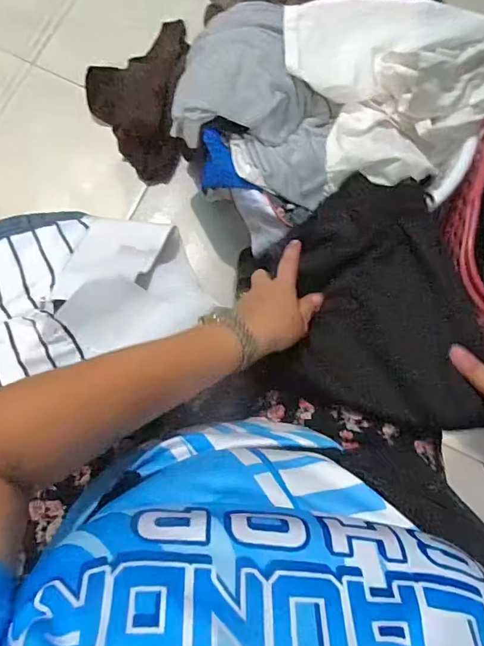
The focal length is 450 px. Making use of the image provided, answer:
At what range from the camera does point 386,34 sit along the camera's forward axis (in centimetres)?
69.3

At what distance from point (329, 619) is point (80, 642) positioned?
0.106 m

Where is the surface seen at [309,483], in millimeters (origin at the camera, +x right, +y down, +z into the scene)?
(47, 110, 312)

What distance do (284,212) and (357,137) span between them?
0.178 meters

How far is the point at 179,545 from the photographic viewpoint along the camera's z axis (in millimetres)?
223

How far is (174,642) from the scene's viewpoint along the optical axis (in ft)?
0.612

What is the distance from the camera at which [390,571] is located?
227 millimetres

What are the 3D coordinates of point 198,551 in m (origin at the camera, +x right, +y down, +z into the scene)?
(-0.021, 0.111, 0.222)

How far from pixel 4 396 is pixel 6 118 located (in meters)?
1.029

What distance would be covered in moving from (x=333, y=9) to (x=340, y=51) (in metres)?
0.063

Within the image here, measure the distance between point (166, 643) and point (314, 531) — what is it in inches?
3.58

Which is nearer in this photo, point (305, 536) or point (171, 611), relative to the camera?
point (171, 611)

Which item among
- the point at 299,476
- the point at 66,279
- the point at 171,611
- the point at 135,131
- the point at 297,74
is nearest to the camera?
the point at 171,611

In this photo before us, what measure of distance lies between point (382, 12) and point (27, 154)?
0.824 meters

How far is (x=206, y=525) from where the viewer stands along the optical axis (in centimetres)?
23.5

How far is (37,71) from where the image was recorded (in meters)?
1.097

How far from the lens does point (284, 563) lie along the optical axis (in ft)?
0.734

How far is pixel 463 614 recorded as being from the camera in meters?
0.212

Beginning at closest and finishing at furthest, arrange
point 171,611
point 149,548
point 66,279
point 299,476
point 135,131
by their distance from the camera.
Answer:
point 171,611, point 149,548, point 299,476, point 66,279, point 135,131

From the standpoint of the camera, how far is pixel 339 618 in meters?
0.204

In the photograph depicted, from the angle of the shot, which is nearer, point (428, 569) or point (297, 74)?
point (428, 569)

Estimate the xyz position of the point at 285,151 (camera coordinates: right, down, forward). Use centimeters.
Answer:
(7.1, -27.6, 72.2)

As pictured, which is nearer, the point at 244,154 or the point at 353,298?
the point at 353,298
